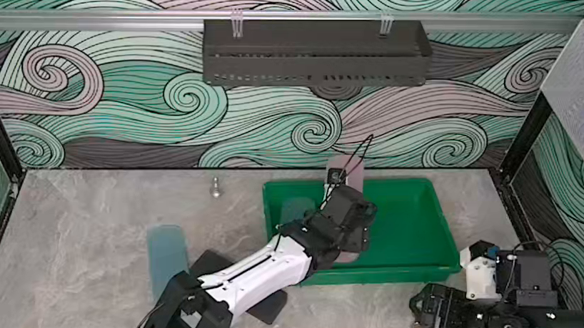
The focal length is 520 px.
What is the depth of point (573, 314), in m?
0.599
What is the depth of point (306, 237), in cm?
76.6
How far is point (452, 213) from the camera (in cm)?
115.6
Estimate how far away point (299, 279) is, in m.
0.755
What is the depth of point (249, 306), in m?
0.684
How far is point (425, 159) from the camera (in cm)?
126.3
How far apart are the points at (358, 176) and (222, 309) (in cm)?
51.0
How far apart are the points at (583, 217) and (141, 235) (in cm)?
89.3
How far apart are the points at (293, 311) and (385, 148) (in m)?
0.486
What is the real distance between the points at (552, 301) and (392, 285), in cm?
39.6
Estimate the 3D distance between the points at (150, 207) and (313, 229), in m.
0.487
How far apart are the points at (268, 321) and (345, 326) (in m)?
0.143
